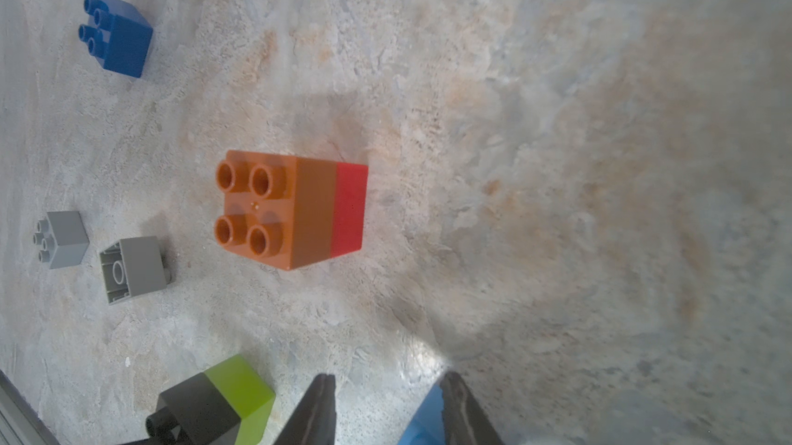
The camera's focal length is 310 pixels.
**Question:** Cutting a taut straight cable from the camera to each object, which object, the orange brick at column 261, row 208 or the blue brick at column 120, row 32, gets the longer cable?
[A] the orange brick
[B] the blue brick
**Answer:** B

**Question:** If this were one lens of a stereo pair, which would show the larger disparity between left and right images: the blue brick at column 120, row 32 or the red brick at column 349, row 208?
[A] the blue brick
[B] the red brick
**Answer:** B

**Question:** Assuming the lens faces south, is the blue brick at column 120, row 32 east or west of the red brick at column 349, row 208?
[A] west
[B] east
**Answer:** B

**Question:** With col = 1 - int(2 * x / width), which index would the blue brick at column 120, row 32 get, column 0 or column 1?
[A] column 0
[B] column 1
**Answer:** B

